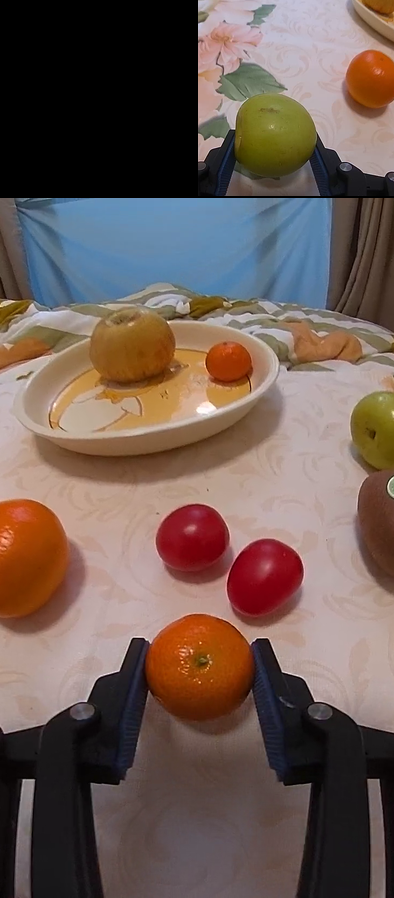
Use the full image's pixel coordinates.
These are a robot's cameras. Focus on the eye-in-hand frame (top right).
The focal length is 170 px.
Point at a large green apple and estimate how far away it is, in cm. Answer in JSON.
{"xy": [275, 134], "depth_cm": 8.2}
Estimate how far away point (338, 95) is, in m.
0.165
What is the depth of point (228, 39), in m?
0.211
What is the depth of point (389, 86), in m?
0.123
